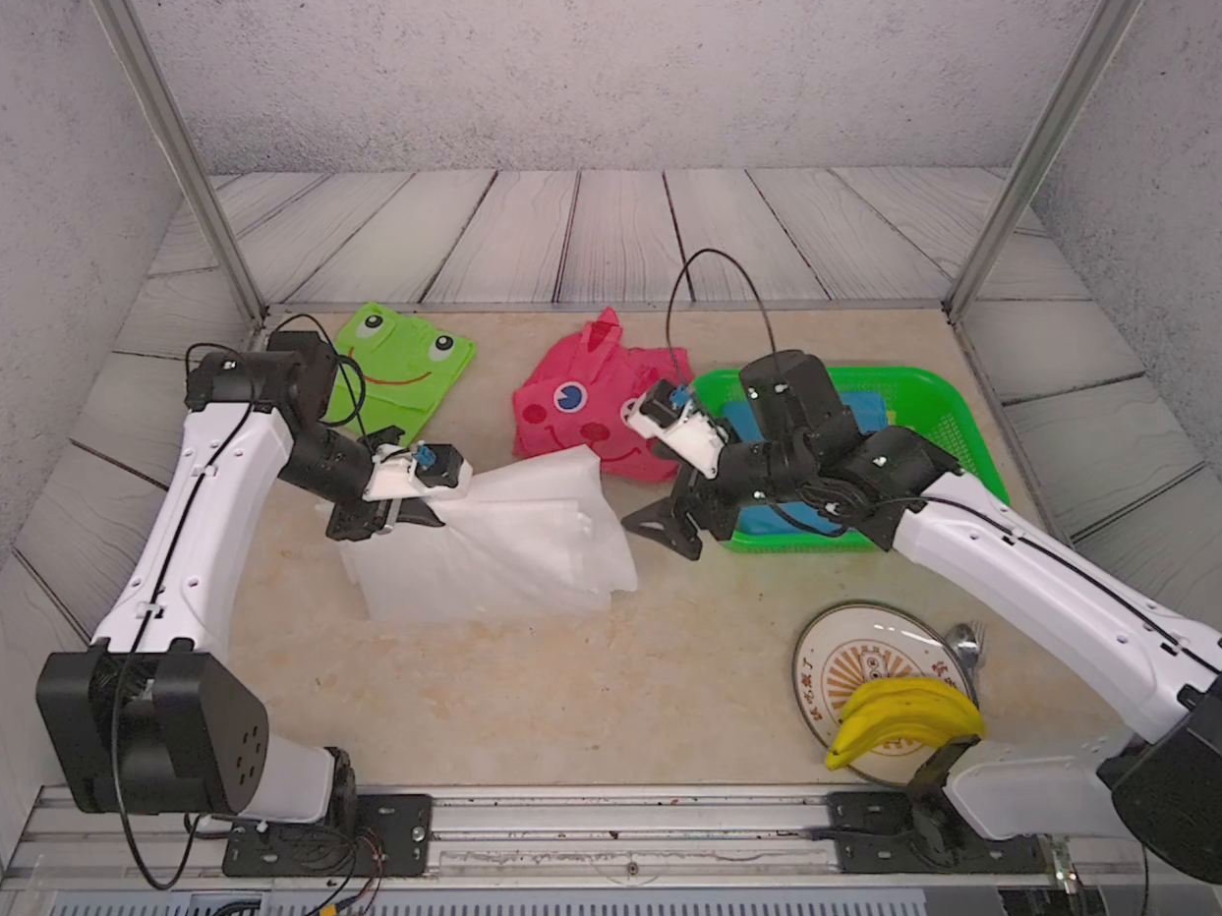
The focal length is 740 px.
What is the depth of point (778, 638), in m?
0.88
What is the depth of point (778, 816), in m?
0.76
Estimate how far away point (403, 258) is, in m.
1.20
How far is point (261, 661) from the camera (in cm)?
87.2
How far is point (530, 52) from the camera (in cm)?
94.9
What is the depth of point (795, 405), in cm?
58.4
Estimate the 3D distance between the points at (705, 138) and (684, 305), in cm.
31.4
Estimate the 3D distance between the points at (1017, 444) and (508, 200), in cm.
84.5
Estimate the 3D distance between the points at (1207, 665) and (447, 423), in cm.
85.4
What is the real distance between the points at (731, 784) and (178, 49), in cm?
108.3
